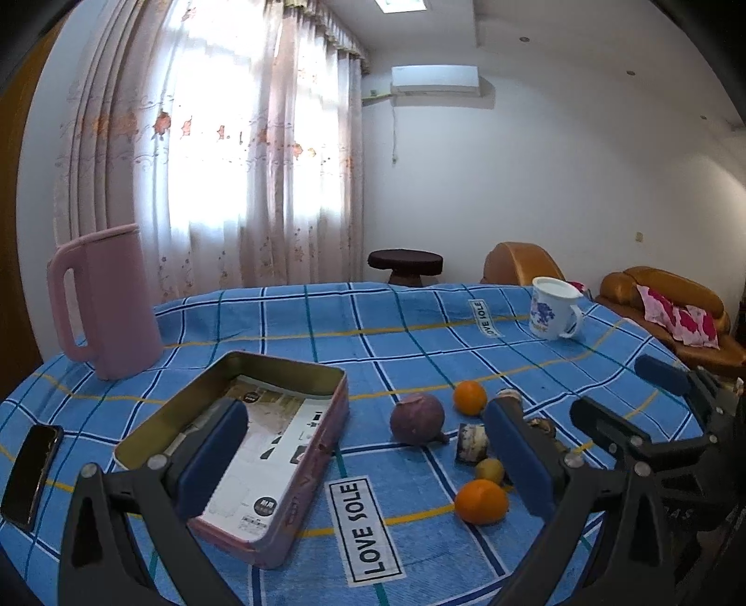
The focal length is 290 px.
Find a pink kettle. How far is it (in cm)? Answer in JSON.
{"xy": [120, 327], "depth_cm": 29.3}
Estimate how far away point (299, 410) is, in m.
0.28
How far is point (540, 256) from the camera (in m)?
1.32
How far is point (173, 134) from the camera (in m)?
0.74
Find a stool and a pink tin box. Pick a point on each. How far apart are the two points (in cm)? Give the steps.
Stool: at (405, 264), depth ≈ 210.7 cm
Pink tin box: at (296, 402), depth ≈ 29.7 cm
Offset in the image plane ≈ 63.2 cm
Depth offset = 210.7 − 29.7 = 181.0 cm
Distance = √(offset in the image plane² + depth offset²) = √(63.2² + 181.0²) = 191.7 cm
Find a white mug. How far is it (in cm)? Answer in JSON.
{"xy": [555, 297], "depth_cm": 41.5}
